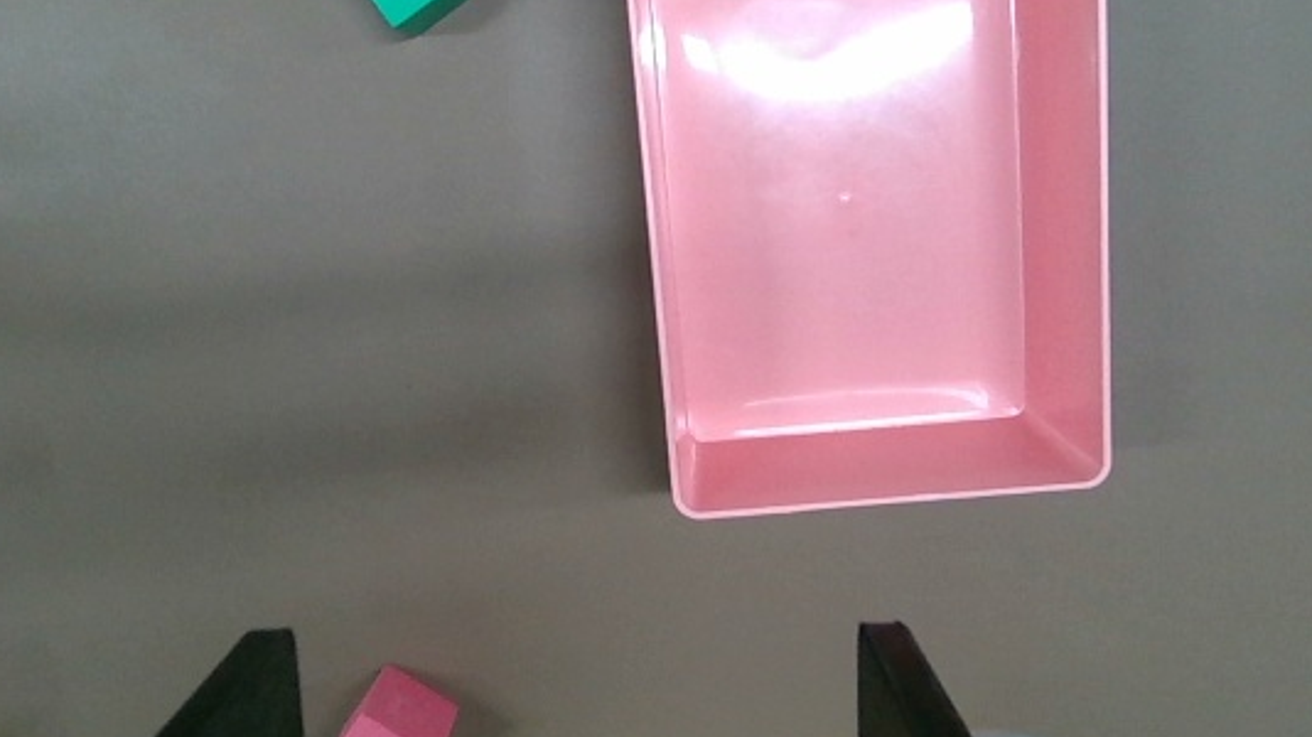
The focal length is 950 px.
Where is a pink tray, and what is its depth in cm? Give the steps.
Position in the image: (873, 72)
Opposite edges: (650, 220), (1103, 179)
Apparent span = √((1103 − 650)² + (220 − 179)²) = 455 px
True span ≈ 25.1 cm
Distance = focal length × true span ÷ apparent span = 950 × 25.1 ÷ 455 = 52.4 cm
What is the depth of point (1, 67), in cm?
59.7
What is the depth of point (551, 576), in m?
0.65
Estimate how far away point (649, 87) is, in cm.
52.6
